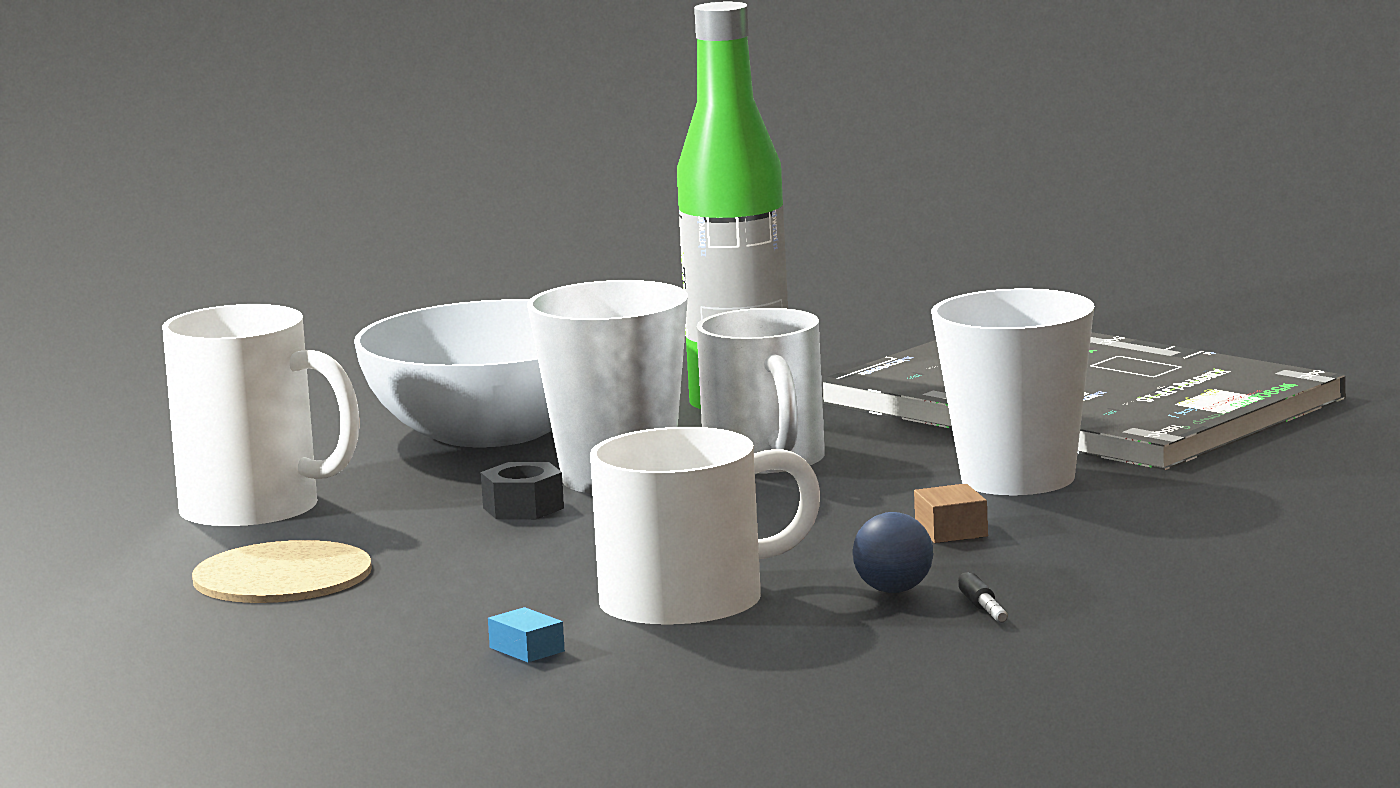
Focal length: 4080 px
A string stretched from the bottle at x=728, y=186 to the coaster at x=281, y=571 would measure 0.38 m.
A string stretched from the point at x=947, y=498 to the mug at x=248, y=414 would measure 0.38 m.
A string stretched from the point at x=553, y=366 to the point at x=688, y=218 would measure 0.18 m.
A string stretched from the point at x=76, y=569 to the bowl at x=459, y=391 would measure 0.25 m.
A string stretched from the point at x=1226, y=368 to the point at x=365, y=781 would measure 0.72 m.
